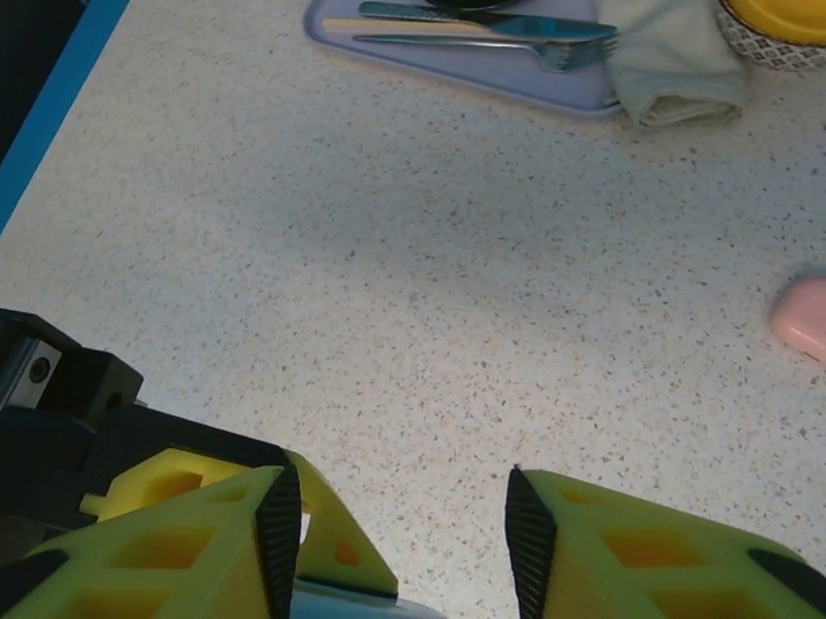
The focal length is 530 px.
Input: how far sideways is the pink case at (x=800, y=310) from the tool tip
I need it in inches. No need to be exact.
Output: 9 right
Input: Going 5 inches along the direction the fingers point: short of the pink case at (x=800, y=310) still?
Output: Yes
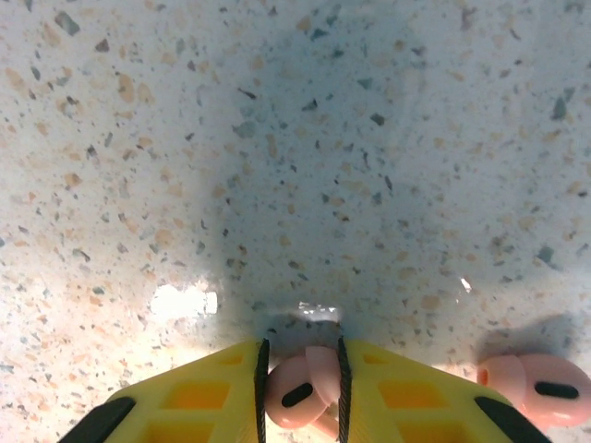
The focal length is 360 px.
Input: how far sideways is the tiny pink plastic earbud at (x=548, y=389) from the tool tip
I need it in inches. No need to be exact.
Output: 2 right
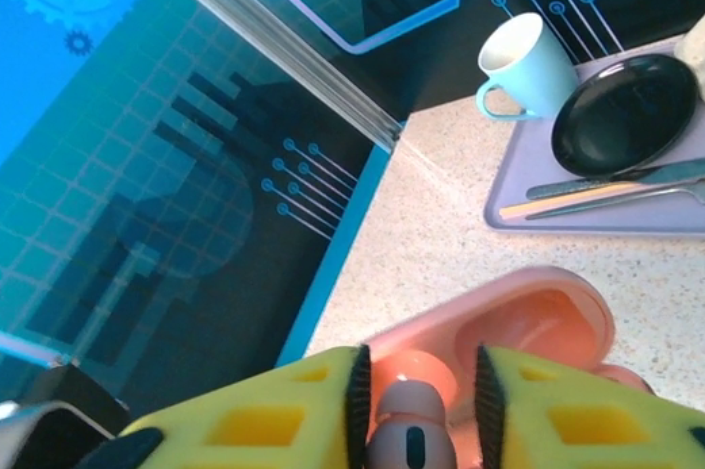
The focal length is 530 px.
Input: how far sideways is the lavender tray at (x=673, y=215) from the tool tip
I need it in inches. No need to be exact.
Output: 8 right
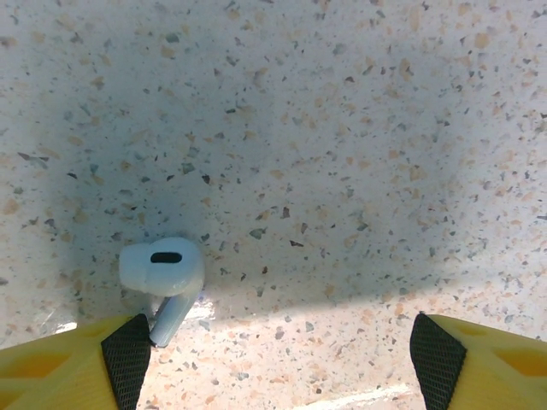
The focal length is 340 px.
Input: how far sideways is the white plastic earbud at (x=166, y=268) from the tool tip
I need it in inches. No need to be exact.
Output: 1 left
